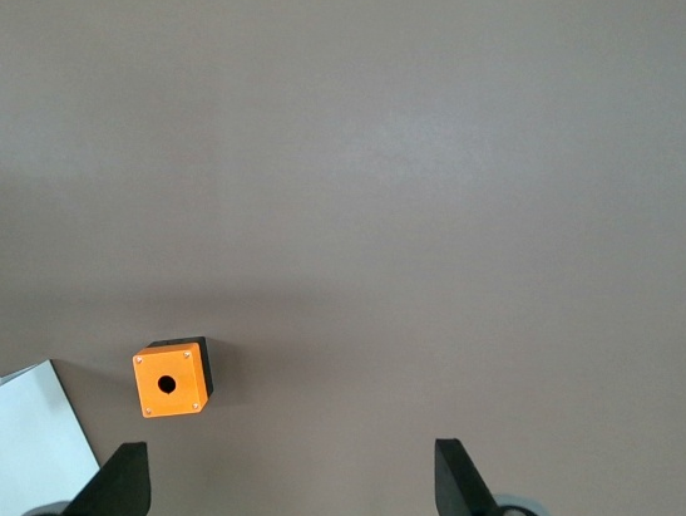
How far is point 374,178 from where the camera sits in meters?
0.596

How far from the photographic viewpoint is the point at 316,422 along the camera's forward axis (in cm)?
63.1

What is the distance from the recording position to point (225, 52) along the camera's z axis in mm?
579

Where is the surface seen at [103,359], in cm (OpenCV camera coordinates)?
(-31.4, 13.3, 61.8)

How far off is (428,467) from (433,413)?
0.250 ft

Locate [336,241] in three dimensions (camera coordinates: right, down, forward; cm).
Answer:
(-0.9, -2.0, 60.5)

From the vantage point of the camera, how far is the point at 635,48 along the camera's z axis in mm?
582

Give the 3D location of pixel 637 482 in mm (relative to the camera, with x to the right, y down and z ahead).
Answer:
(389, 297, 643)

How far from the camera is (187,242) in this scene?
0.603 meters

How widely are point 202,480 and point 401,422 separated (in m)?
0.281

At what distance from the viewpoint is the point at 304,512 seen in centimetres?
64.6

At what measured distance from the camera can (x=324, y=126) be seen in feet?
1.932

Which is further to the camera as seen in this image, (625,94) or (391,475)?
(391,475)

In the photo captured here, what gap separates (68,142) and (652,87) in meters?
0.707

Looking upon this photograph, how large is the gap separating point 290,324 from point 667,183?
492 millimetres

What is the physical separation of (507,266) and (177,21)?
1.630 ft

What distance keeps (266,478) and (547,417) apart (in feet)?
1.245

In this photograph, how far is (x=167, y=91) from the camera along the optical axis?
0.583m

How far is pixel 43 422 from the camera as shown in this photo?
55.8 centimetres

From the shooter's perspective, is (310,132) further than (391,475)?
No

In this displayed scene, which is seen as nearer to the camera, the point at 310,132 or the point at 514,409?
the point at 310,132
